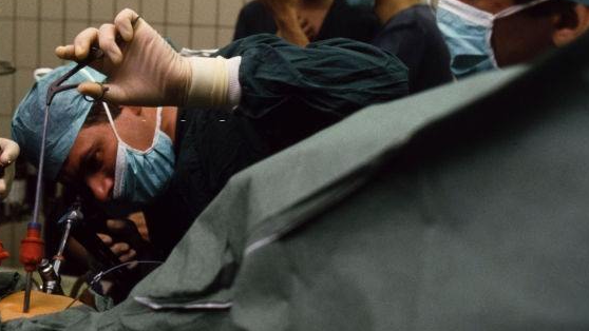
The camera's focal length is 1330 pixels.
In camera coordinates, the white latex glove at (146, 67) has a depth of 5 ft.
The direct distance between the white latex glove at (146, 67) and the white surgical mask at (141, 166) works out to 1 ft.
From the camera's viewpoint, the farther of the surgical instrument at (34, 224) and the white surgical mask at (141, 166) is the white surgical mask.
